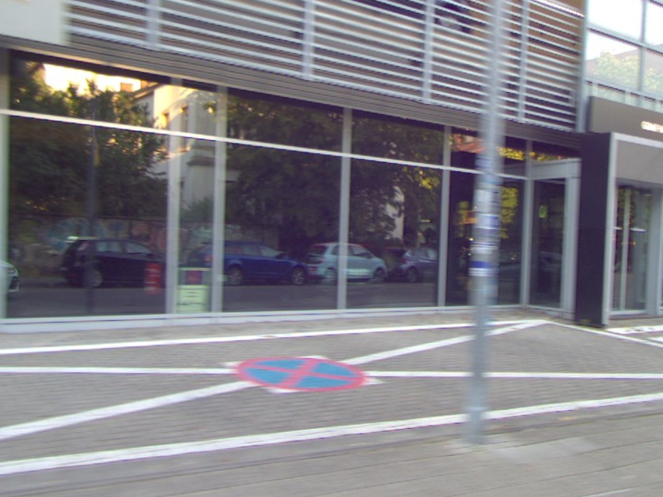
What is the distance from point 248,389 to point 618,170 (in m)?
8.71

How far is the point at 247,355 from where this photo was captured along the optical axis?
24.9ft

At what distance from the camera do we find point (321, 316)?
1061 centimetres

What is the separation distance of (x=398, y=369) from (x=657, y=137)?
295 inches

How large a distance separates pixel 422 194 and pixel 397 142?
401cm

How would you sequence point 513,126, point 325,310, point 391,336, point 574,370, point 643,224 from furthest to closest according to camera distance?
point 643,224
point 513,126
point 325,310
point 391,336
point 574,370

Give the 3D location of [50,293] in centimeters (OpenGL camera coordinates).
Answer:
(-334, -52, -851)

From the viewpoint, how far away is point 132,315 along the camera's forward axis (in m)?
9.15

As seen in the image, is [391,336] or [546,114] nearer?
[391,336]

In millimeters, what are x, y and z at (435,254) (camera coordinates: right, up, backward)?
(1774, -91, -11962)

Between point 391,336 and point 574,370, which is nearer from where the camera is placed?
point 574,370

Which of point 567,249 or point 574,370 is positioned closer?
point 574,370

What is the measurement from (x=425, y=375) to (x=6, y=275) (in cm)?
493

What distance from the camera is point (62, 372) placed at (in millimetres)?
6473

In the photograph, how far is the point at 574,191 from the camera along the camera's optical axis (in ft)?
39.5

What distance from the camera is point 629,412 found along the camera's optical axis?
632 cm

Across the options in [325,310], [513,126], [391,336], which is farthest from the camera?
[513,126]

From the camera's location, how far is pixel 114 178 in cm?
2507

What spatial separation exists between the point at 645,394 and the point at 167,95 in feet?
21.9

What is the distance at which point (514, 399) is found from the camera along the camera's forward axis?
658cm

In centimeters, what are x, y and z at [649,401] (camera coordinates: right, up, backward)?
(316, -146, -690)

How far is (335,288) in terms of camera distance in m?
10.9

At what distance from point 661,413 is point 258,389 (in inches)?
145
